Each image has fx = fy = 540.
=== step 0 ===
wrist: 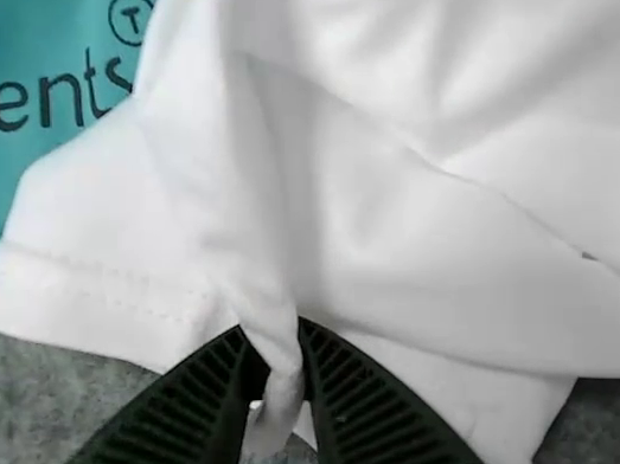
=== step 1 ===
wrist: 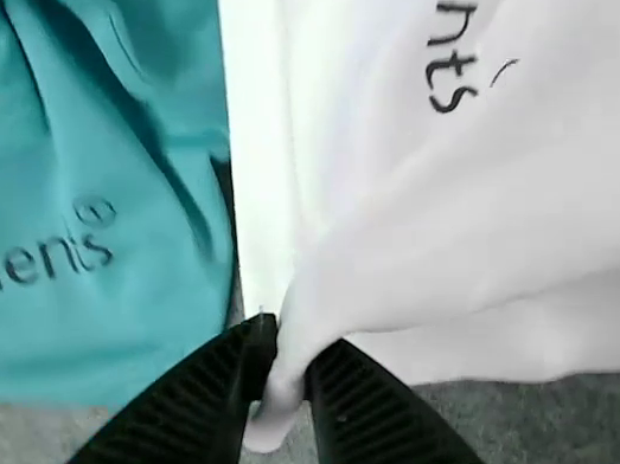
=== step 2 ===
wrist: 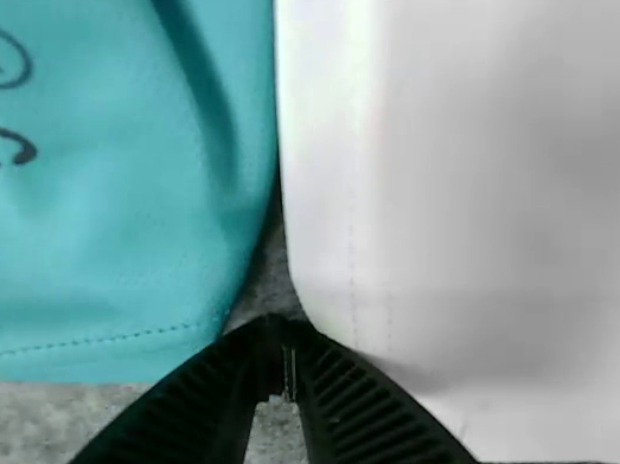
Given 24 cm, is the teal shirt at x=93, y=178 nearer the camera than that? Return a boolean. true
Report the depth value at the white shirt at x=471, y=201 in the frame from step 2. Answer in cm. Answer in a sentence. The depth is 10.9 cm.
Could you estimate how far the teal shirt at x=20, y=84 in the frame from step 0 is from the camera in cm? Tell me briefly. 13.7 cm, roughly.
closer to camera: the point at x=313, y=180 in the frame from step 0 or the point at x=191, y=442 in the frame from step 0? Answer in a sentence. The closer one is the point at x=191, y=442 in the frame from step 0.
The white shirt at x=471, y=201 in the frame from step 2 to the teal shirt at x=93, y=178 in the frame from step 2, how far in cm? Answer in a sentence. That's roughly 7.3 cm.
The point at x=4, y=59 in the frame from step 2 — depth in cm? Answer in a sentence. It's about 8.3 cm away.
